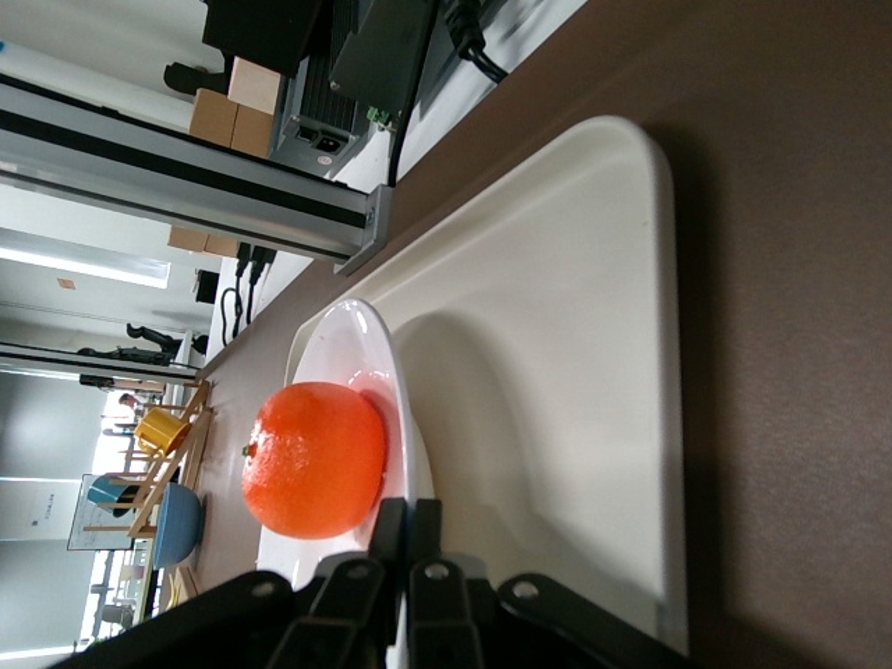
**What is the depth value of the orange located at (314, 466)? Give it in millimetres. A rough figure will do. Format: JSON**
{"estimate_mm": 223}

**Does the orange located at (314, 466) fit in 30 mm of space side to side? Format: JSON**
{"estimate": false}

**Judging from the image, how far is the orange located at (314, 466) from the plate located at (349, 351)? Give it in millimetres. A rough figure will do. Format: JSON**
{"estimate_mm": 66}

